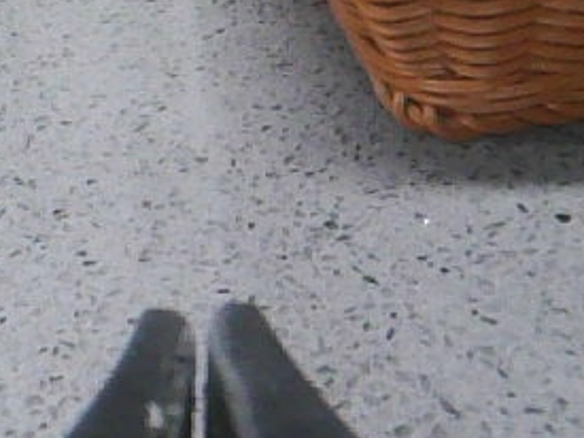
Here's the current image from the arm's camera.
The z-distance from the camera to point <270, 294> is 19.2 centimetres.
In this image, the depth of point <262, 58> is roughly 25.6 centimetres.
From where the picture was taken, point <221, 381> is about 9.4 centimetres away.
In camera coordinates, point <319, 86> has a depth of 24.7 centimetres.
Measured from the camera, point <570, 209> is 21.2 centimetres away.
The distance from point <319, 86> to point <570, 209> is 6.6 centimetres.
